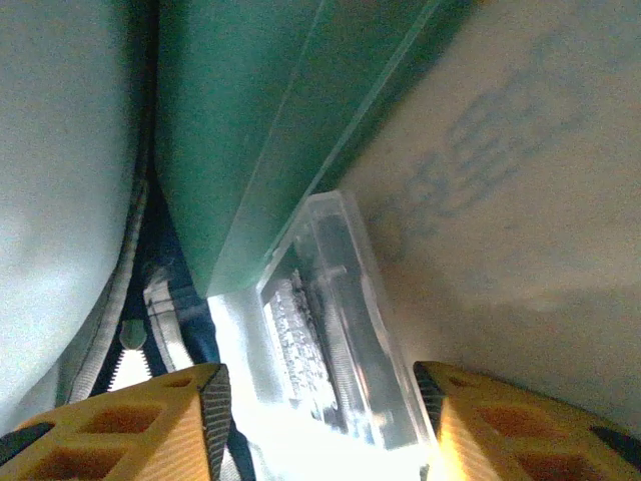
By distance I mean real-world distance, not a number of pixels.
d(the spot at 614,431, the spot at 67,444): 3.3 inches
point-to-point distance the spot at 424,385–the spot at 590,395: 1.2 inches
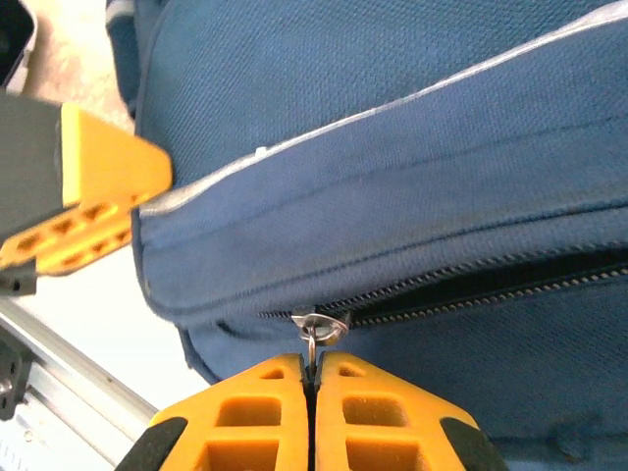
d(the spot at 163,199, the spot at 401,436): 4.9 inches
point-to-point distance the spot at 395,407–the spot at 376,379: 0.3 inches
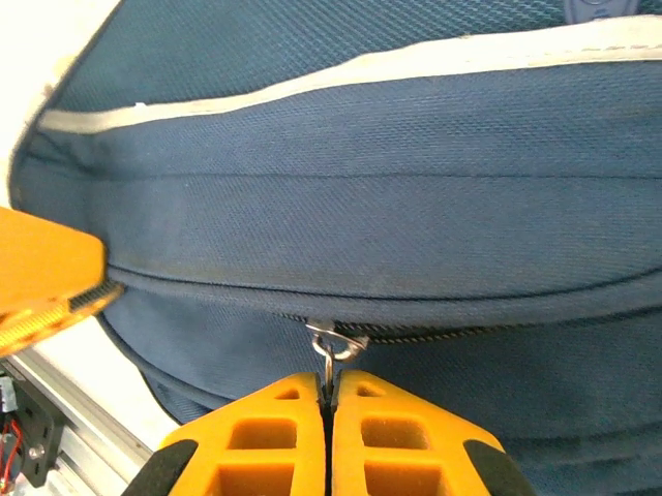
d(the spot at 495,140, the spot at 425,220): 1.2 inches
point-to-point distance the spot at 362,45–the spot at 430,381: 4.5 inches
